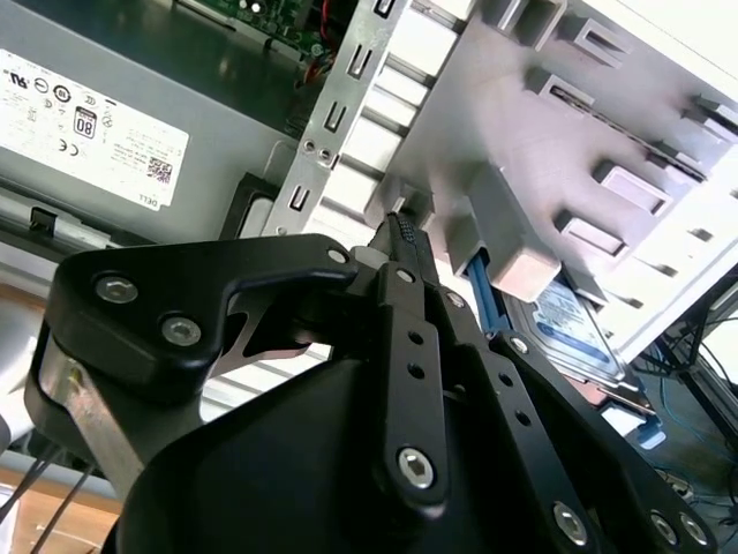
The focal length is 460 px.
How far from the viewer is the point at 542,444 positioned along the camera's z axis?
0.078 metres

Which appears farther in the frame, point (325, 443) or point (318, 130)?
point (318, 130)

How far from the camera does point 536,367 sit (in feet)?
0.359

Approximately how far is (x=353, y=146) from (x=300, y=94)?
10.8 cm

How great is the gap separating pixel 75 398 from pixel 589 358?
0.285 m

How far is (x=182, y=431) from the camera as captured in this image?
2.77 inches

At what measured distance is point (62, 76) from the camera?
0.599ft

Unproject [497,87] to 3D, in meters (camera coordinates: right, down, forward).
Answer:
(0.092, -0.132, 0.320)

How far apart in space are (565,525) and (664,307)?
0.435m

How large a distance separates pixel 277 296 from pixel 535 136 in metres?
0.297

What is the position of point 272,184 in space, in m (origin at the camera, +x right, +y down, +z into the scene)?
(-0.042, -0.040, 0.201)

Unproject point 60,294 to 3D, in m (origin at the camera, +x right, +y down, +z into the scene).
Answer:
(-0.049, 0.003, 0.071)

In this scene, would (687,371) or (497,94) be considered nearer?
(497,94)

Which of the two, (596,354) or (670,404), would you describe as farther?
(670,404)

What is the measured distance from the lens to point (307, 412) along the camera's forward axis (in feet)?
0.242

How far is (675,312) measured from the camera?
16.61 inches

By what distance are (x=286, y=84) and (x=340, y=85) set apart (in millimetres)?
99

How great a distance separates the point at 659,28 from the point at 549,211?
139mm

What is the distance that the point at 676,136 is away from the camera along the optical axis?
331mm

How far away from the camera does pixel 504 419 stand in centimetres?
8.1

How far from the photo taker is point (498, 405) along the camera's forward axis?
84mm

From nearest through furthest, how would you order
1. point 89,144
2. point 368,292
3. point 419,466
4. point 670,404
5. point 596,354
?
point 419,466, point 368,292, point 89,144, point 596,354, point 670,404

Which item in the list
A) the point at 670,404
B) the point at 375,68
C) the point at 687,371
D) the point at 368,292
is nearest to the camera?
the point at 368,292
